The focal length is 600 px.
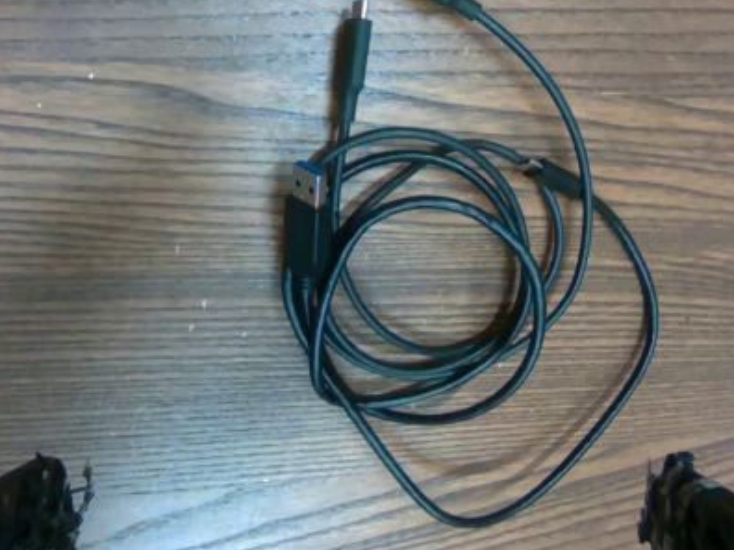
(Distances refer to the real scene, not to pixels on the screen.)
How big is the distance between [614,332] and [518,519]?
101mm

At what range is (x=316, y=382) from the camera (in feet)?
0.765

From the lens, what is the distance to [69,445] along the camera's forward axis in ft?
0.745

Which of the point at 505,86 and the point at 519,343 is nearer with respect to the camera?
the point at 505,86

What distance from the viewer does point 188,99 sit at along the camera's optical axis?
21.1cm

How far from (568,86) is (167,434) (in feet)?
0.696

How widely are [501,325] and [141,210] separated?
153 millimetres

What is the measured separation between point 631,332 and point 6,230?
261 mm

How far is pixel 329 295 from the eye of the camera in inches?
8.74

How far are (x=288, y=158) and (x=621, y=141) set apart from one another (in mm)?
142

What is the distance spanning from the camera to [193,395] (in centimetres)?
23.5

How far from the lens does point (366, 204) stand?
0.232m

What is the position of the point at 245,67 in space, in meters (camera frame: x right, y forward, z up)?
(-0.043, 0.214, 0.073)

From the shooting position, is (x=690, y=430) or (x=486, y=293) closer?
(x=486, y=293)

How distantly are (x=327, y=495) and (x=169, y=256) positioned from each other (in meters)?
0.122

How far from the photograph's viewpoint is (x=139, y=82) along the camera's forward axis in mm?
206

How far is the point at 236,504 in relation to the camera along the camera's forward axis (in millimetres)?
249

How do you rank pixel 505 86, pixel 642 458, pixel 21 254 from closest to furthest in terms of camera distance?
pixel 21 254 < pixel 505 86 < pixel 642 458

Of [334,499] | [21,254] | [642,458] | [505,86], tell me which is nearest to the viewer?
[21,254]

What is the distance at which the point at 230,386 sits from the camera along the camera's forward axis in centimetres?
23.7

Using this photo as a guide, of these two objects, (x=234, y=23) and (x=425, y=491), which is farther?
(x=425, y=491)

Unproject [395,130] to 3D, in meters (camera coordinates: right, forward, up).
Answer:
(0.011, 0.224, 0.054)

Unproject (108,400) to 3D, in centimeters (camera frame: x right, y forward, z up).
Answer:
(-9.8, 22.7, -4.8)
